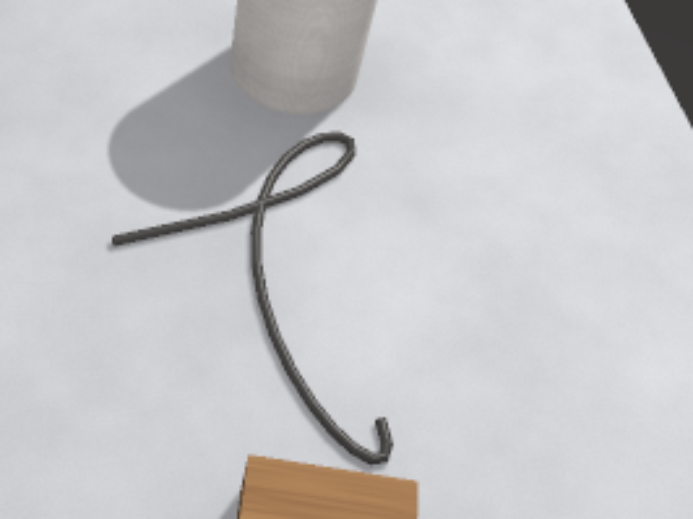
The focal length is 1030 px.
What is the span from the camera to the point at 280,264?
350mm

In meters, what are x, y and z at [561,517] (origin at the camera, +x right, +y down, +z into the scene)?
(0.063, 0.077, 0.314)

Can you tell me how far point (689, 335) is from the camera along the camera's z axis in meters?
0.362

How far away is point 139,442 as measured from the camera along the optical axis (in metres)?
0.303

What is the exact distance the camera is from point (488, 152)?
0.397m

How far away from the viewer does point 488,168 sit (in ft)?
1.286

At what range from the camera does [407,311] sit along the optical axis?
0.348 m

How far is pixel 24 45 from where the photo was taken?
389 mm

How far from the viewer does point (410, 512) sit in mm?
279

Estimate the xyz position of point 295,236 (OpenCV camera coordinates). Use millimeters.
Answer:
(-18, -8, 358)

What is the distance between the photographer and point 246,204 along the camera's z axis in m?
0.358

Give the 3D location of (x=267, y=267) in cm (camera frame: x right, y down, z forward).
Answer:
(-2.7, 0.3, 34.8)
